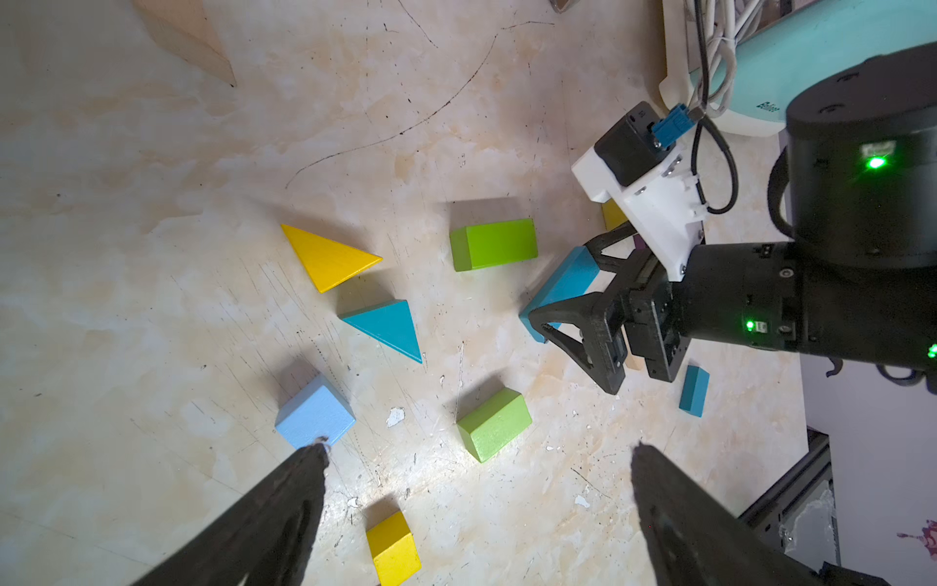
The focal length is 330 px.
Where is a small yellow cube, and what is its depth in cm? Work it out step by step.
Pixel: (392, 542)
Opposite edges: (372, 556), (414, 543)
Apparent span = √((414 − 372)² + (556 − 543)²) = 44 px
Actual span ≈ 2.6 cm
Distance = focal length × actual span / apparent span = 330 × 2.6 / 44 = 19.5 cm
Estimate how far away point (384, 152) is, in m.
0.233
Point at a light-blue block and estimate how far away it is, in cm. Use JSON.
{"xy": [314, 416], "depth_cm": 18.0}
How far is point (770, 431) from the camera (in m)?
0.488
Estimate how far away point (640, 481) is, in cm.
9.1
